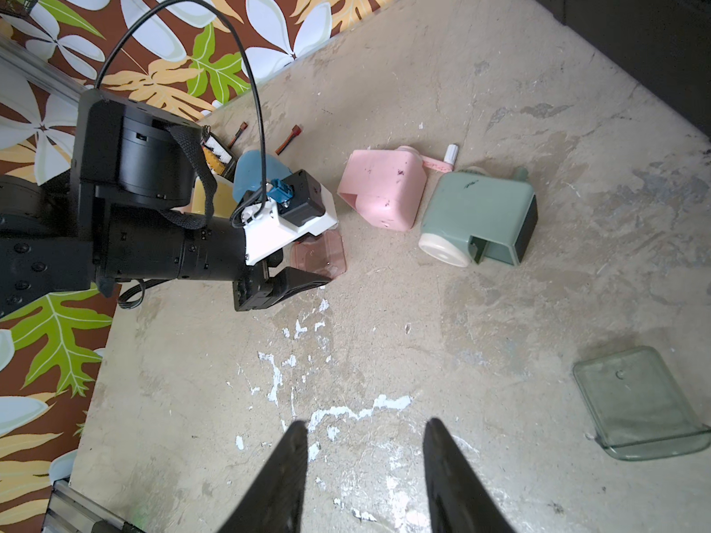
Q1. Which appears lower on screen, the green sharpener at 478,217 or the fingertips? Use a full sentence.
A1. The fingertips are lower in the photo.

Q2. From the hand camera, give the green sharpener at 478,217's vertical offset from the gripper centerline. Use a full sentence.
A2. The gripper-frame vertical offset from the gripper line to the green sharpener at 478,217 comes out to 15 mm up.

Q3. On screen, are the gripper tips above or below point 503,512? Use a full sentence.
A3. The gripper tips appear above point 503,512 in the photo.

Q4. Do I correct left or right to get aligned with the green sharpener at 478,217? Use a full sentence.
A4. Compared with the jaws, the green sharpener at 478,217 is off to the right.

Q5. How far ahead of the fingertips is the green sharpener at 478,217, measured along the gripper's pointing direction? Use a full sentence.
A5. The green sharpener at 478,217 lies ahead of the gripper tips, along the gripper axis, by 163 mm.

